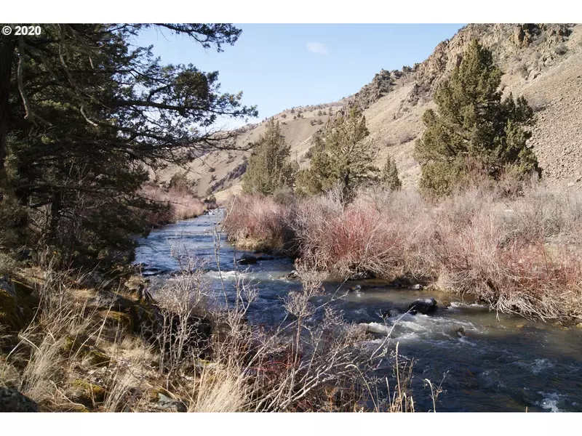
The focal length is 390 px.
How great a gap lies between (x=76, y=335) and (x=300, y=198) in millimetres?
20245

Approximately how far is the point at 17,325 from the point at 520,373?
8.07m

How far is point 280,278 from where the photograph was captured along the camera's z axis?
585 inches

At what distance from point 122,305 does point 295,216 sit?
47.8 ft

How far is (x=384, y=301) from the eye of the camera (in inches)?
475

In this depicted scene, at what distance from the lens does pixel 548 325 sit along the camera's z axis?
384 inches

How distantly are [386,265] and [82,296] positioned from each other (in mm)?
11315

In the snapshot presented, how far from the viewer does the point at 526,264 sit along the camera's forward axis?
10.7 meters

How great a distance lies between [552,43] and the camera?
4334 centimetres

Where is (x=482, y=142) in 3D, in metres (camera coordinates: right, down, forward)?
(9.23, -3.66, 18.86)

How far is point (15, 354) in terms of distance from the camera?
383 cm

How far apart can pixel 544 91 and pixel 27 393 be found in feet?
151

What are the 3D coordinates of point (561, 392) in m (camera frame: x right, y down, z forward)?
(4.54, 2.93, 6.58)

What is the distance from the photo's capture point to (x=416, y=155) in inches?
848

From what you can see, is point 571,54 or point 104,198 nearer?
point 104,198

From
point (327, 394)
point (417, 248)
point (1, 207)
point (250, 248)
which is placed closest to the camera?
point (327, 394)

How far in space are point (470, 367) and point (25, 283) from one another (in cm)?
769

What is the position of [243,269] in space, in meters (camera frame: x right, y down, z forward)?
(-1.97, 2.15, 16.17)

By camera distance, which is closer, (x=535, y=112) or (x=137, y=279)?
(x=137, y=279)

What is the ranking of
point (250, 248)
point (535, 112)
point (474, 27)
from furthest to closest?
point (474, 27), point (535, 112), point (250, 248)

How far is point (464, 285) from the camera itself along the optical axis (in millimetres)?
12188

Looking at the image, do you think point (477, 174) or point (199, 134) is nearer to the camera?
point (199, 134)

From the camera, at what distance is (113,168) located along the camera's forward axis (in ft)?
27.4
